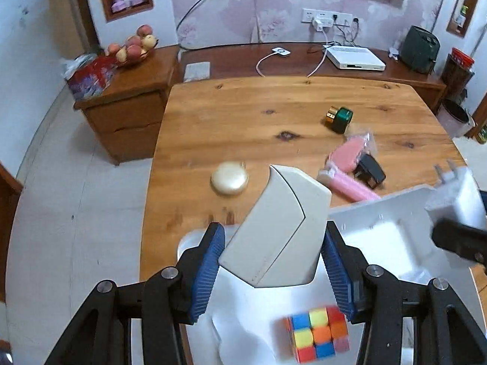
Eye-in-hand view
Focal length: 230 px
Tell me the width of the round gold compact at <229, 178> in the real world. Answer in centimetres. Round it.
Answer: Maybe 5cm.
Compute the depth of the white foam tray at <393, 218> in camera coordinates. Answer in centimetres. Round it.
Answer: The camera is 30cm from the white foam tray at <393, 218>.
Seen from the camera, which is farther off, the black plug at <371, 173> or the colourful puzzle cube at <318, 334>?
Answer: The black plug is the more distant one.
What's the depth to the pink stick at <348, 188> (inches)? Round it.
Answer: The pink stick at <348, 188> sits about 13in away.
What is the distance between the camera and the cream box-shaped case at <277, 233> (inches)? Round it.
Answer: 4in.
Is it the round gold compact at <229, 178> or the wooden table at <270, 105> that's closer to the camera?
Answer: That would be the round gold compact.
